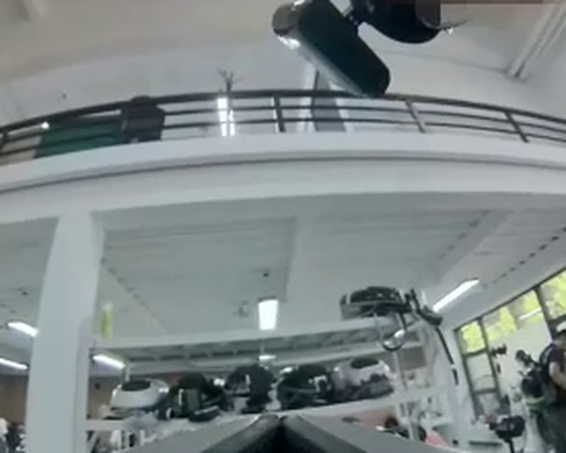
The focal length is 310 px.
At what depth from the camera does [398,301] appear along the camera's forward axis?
1646 mm

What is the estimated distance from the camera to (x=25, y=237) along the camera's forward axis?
1792mm

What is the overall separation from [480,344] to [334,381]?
5.992 metres

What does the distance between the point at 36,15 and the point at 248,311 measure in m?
5.182

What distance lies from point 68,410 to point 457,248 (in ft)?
12.414

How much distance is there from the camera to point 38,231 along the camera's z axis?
5.794 ft

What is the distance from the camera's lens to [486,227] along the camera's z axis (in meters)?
2.817

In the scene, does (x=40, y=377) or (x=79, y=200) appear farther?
(x=79, y=200)

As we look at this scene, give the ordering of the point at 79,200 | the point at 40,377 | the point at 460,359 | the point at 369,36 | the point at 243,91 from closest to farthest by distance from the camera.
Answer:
the point at 40,377 < the point at 79,200 < the point at 243,91 < the point at 369,36 < the point at 460,359

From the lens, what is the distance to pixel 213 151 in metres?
1.934

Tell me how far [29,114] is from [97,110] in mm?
3762

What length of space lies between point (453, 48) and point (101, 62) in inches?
209.27

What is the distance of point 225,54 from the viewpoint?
4708 mm

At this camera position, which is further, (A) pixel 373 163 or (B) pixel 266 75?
(B) pixel 266 75

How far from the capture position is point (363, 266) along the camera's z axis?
11.241ft

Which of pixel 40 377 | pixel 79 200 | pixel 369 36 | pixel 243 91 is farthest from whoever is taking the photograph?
pixel 369 36

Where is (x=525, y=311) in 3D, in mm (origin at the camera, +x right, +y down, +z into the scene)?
(4275, 1391, 4560)

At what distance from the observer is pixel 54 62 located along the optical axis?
3058 millimetres

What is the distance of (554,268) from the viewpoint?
3.709 m

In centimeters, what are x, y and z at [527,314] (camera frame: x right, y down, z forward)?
(428.1, 141.4, 450.7)

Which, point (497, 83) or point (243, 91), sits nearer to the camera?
point (243, 91)

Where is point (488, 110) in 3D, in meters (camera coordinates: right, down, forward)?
(2.242, -1.312, 3.025)

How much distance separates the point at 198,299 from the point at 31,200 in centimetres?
231.6
